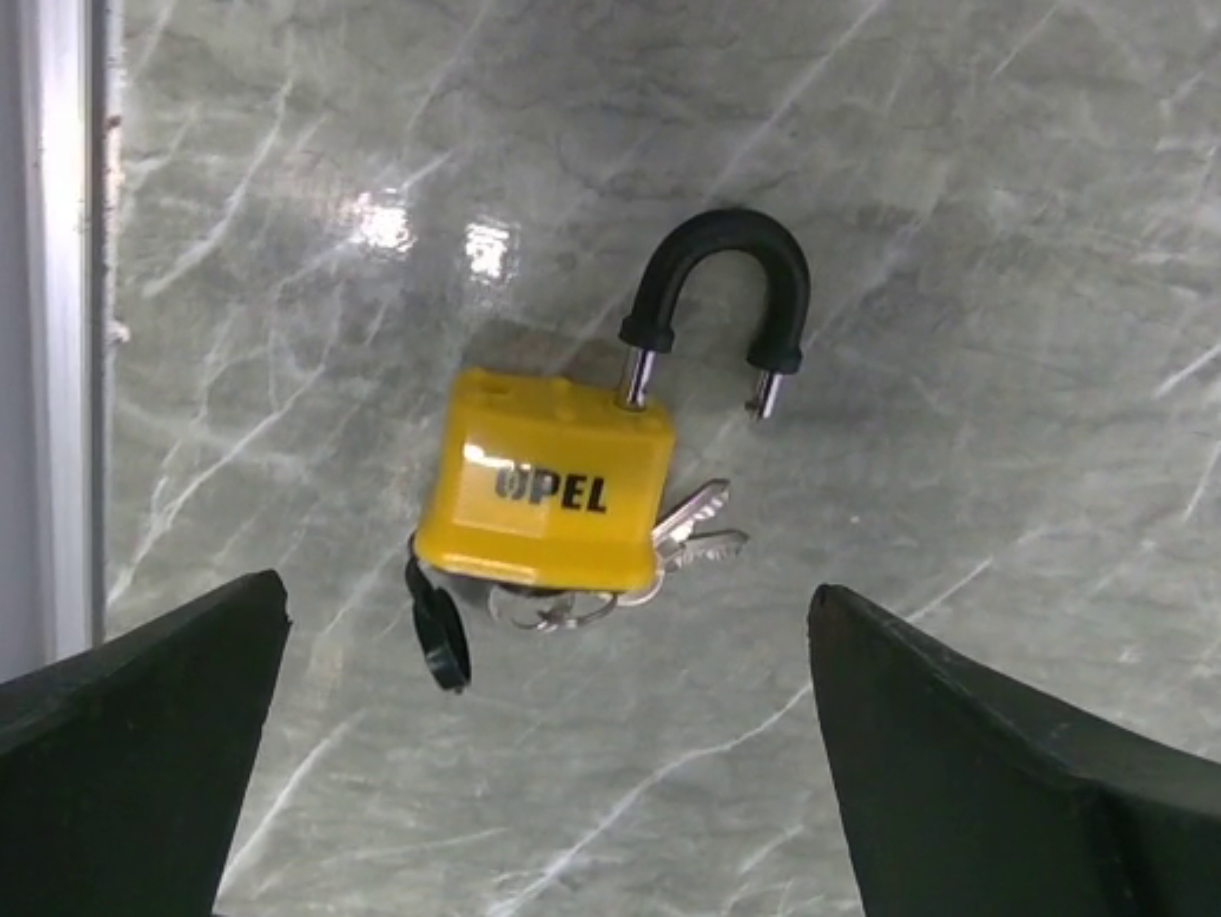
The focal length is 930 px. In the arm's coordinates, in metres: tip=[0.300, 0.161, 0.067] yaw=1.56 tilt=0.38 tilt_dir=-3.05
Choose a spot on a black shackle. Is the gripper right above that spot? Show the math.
Black shackle: pixel (713, 232)
Where the gripper would land: (559, 505)
Offset right in the image ≈ 0.027 m
Offset up in the image ≈ 0.048 m
Image right, in the arm's axes = (cos(yaw), sin(yaw)) = (cos(1.56), sin(1.56)) = (0.011, 1.000)
Image up, in the arm's axes = (-sin(yaw), cos(yaw)) = (-1.000, 0.011)
Move = offset right × image right + offset up × image up = 0.027 × (0.011, 1.000) + 0.048 × (-1.000, 0.011) = (-0.048, 0.028) m
New position = tip + move = (0.300, 0.161) + (-0.048, 0.028) = (0.252, 0.189) m
Distance to move = √((-0.048)² + 0.028²) = 0.056 m
Lined up (within 0.02 m)? 0.056 ≥ 0.02, so no
